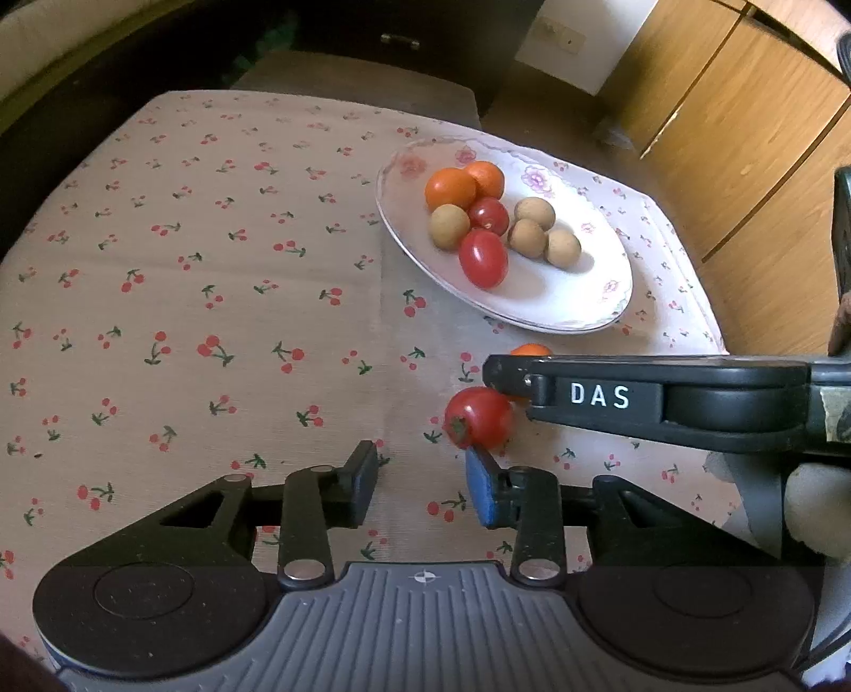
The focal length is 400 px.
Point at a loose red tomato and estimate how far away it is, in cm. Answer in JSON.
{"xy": [479, 418], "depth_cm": 17.3}
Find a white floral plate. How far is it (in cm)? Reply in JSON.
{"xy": [564, 304], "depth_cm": 25.3}
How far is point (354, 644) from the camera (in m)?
0.044
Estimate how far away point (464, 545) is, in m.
0.168
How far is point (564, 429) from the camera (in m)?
0.215
